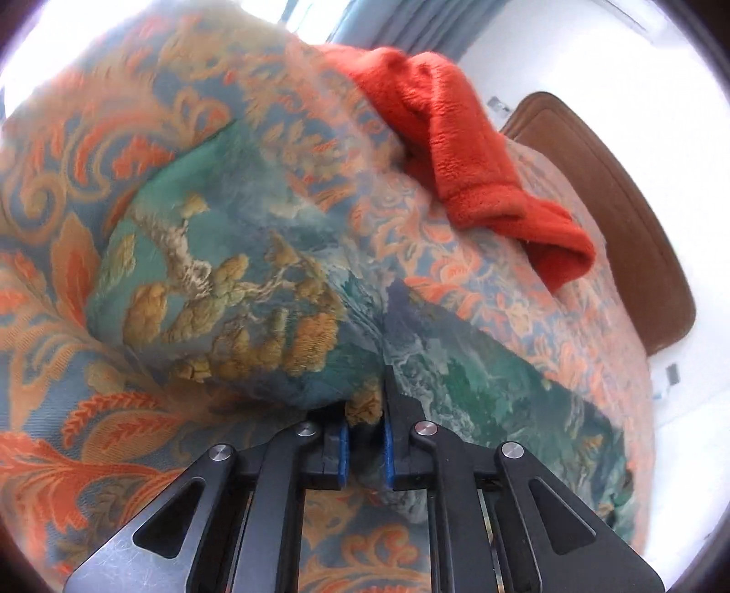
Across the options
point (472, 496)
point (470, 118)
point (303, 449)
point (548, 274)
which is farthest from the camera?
point (548, 274)

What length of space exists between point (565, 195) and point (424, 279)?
1.52 metres

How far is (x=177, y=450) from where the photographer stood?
0.09 metres

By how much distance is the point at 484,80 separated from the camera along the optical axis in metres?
1.45

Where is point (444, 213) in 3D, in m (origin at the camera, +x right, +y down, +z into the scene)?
(0.106, -0.116, 0.342)

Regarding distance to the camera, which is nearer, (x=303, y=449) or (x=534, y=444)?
(x=303, y=449)

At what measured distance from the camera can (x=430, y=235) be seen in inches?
11.54

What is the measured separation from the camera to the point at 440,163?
312 millimetres

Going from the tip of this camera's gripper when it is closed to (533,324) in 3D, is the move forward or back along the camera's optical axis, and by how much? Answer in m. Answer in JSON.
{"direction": "forward", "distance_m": 0.178}

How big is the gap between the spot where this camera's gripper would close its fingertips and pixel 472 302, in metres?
0.17

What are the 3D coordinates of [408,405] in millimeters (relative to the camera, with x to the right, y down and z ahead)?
(17, 37, 98)

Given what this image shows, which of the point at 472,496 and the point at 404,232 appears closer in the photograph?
the point at 472,496

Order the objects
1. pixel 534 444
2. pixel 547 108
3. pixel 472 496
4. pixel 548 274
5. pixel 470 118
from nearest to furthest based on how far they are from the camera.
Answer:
1. pixel 472 496
2. pixel 534 444
3. pixel 470 118
4. pixel 548 274
5. pixel 547 108

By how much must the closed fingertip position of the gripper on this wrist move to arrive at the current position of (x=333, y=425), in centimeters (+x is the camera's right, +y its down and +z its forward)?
(-0.9, 0.6, -4.3)

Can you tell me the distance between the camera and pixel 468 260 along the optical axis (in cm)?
30.7

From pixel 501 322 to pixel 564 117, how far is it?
6.182ft

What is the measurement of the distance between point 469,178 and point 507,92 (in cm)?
192.3

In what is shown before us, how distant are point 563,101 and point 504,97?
448 mm

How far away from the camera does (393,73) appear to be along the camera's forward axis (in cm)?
30.5

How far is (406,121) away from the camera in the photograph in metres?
0.33

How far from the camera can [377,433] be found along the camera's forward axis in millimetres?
96

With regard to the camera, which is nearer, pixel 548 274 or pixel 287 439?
pixel 287 439

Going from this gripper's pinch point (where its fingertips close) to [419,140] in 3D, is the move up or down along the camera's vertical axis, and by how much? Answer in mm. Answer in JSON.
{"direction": "up", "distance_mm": 260}

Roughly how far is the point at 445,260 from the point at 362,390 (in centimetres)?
21.6

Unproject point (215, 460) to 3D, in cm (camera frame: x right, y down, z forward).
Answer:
(-4.0, 4.3, 6.1)

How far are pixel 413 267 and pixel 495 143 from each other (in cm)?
23.5

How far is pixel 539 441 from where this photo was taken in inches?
7.68
